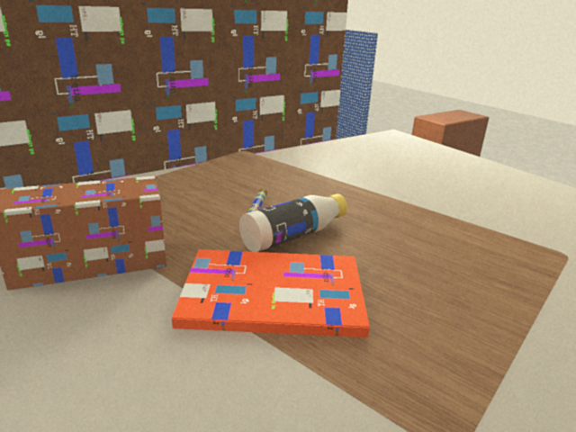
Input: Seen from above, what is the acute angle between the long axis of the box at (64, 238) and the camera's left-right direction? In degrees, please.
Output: 20
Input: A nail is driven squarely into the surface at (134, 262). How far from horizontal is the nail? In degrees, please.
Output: 0
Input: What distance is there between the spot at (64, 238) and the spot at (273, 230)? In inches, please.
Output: 8.3
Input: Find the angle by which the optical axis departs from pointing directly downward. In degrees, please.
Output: 64
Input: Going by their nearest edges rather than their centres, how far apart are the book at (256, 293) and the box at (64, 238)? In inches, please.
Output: 1.2
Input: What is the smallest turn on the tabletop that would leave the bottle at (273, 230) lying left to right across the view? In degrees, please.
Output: 38
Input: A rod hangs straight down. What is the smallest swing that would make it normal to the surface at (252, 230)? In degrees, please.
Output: 90
